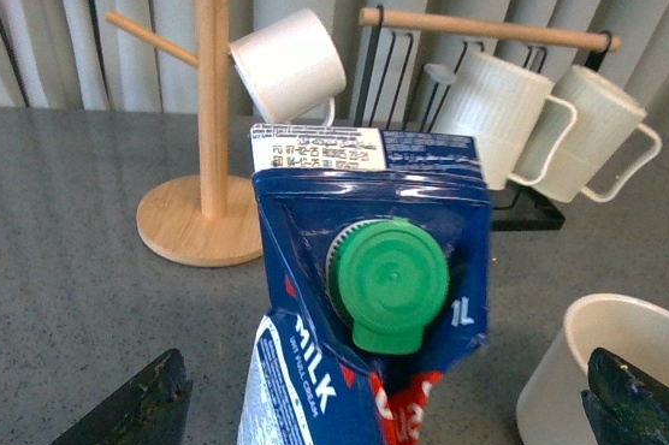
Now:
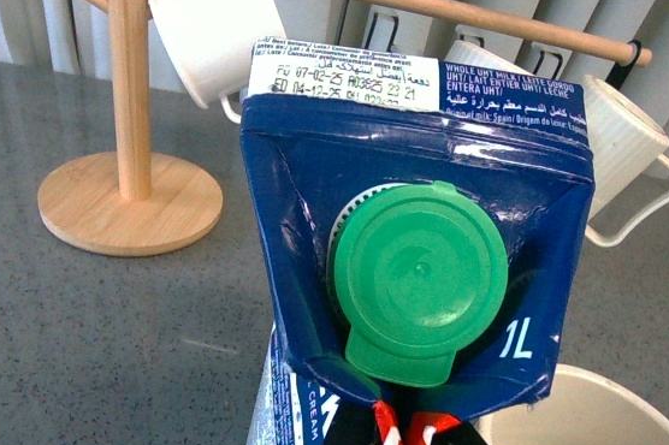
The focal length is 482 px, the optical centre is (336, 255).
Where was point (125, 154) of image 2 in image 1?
[209, 180]
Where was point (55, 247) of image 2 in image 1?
[166, 267]
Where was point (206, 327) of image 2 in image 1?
hidden
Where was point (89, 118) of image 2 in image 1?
[137, 149]
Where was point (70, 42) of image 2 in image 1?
[100, 81]
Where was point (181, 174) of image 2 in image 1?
[242, 190]
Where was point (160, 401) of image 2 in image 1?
hidden
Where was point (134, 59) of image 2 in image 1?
[219, 102]
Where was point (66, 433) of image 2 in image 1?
hidden
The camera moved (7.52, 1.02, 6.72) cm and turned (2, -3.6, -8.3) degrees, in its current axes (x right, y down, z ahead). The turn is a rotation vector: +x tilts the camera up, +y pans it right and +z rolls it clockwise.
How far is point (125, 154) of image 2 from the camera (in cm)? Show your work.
Match in image 1: (209, 180)
Lens distortion: small
With the camera's turn undone = (209, 180) rotated by (-2, 3.6, 8.3) degrees = (252, 183)
Shift in x = 252 - 125 = 127 px
Pixels from centre = 252 - 336 = -84 px
Depth = (focal length * move right - pixels from centre * move ahead) / shift = (482 * 7.52 - (-84) * 6.72) / 127 = (3624.64 - (-564.48)) / 127 = 4189.12 / 127 = 33.0 cm
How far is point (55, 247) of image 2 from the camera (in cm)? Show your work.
Match in image 1: (166, 267)
Lens distortion: small
With the camera's turn undone = (166, 267) rotated by (-2, 3.6, 8.3) degrees = (198, 261)
Shift in x = 198 - 55 = 143 px
Pixels from centre = 198 - 336 = -138 px
Depth = (focal length * move right - pixels from centre * move ahead) / shift = (482 * 7.52 - (-138) * 6.72) / 143 = (3624.64 - (-927.36)) / 143 = 4552 / 143 = 31.8 cm
